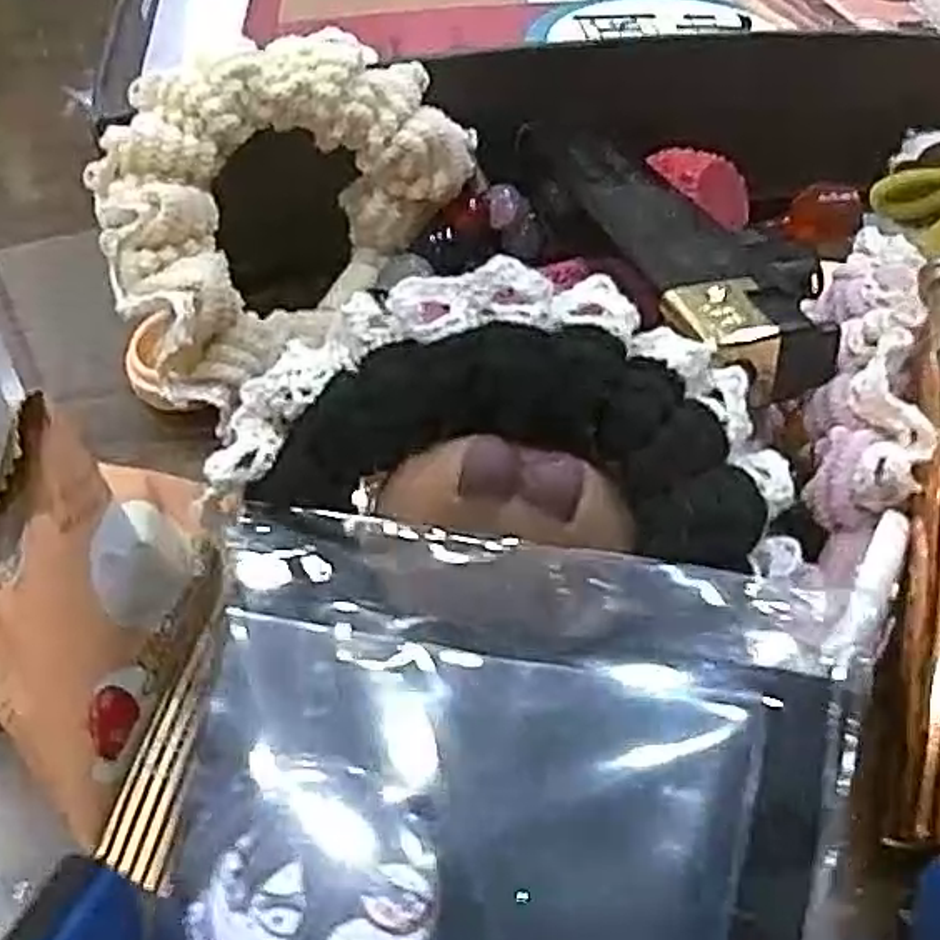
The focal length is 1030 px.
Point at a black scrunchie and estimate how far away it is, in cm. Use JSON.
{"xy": [560, 387], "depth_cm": 11.5}
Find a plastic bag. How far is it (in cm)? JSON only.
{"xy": [515, 824], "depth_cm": 10.2}
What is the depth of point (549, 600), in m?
0.108
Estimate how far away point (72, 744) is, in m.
0.113
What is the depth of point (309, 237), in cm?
17.6
